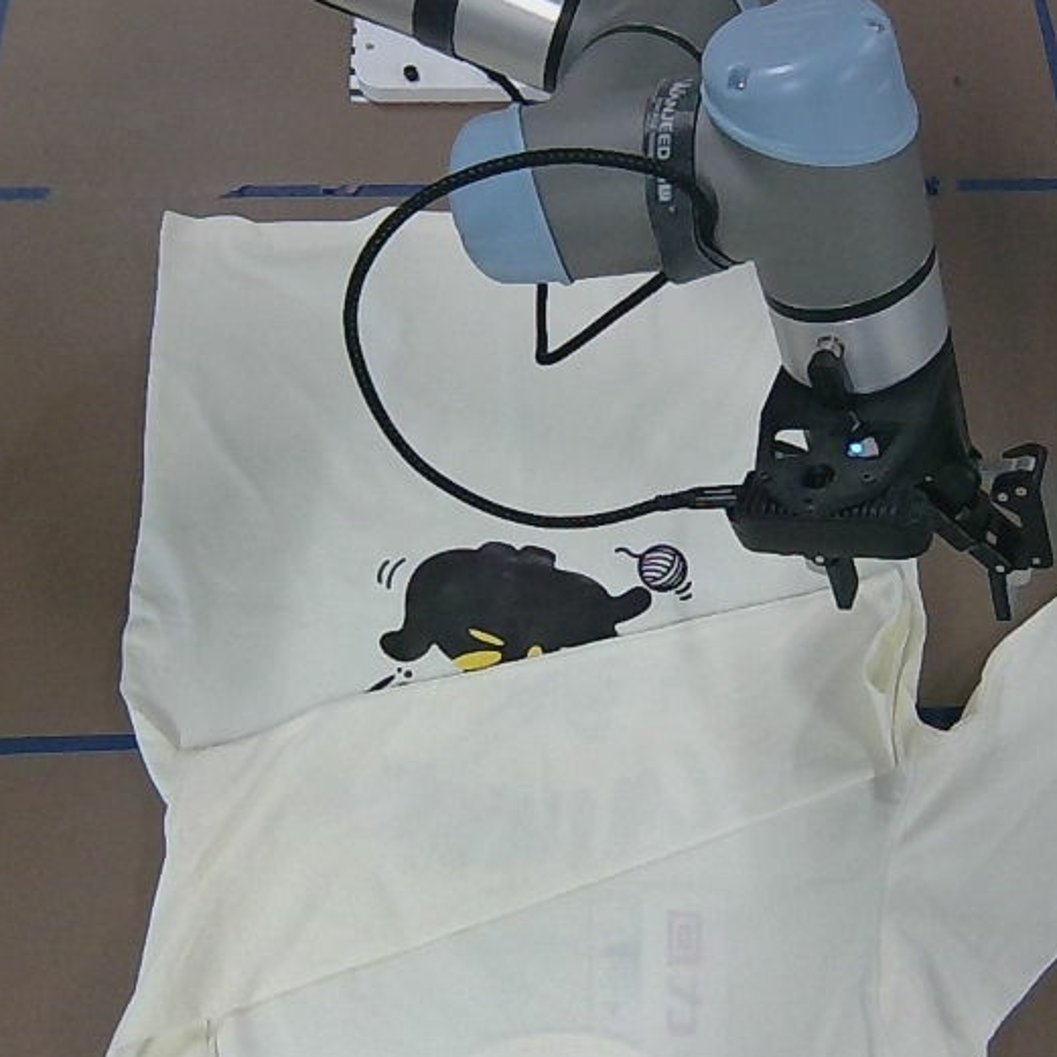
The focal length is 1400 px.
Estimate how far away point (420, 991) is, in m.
0.768
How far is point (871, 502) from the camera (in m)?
0.569
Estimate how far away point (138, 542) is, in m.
0.871
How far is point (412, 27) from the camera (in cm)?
67.8
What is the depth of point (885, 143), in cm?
52.7
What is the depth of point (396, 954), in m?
0.775
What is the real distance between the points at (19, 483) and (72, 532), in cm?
4.8
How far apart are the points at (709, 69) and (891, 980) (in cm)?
50.1
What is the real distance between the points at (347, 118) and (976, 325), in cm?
47.5
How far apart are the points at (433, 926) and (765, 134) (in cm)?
47.6
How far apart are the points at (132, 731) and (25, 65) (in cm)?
52.3
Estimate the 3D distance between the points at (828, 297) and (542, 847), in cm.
38.4
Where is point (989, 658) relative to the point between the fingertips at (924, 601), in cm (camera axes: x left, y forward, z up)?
-6.6, 12.3, -4.0
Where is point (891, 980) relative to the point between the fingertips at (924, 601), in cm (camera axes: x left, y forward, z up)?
1.1, 3.3, -21.2
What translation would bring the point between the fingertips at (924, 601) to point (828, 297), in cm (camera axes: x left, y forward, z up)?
7.5, -17.6, 13.0
